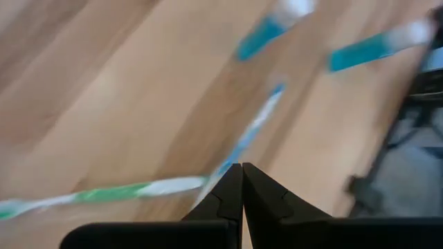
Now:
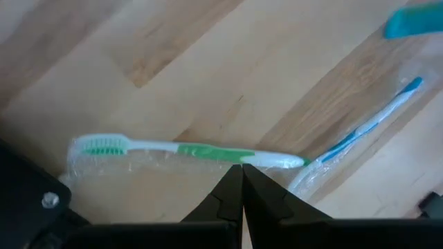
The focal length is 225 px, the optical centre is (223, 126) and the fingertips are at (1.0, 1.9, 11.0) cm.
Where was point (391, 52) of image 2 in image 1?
[250, 71]
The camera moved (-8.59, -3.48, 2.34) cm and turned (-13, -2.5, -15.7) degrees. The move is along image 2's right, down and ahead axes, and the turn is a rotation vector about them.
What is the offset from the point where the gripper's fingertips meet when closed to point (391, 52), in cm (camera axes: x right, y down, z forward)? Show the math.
Match in image 1: (250, 71)
Lens distortion: small
Without the rotation = (250, 71) rotated by (13, 2.5, 15.7) degrees = (285, 25)
Shift in x = 285 - 391 = -106 px
Pixels from centre = 285 - 223 = 62 px
Depth = (focal length * move right - pixels from centre * move ahead) / shift = (225 * (-8.59) - 62 * 2.34) / (-106) = (-1932.75 - 145.08) / (-106) = -2077.83 / (-106) = 19.6 cm
Right of the camera: about 14.9 cm
Down from the camera: about -6.5 cm
Offset = (right, down, depth) - fingertips = (14.9, -6.5, 19.6) - (1.0, 1.9, 11.0) = (13.9, -8.4, 8.6) cm
Between the fingers? no
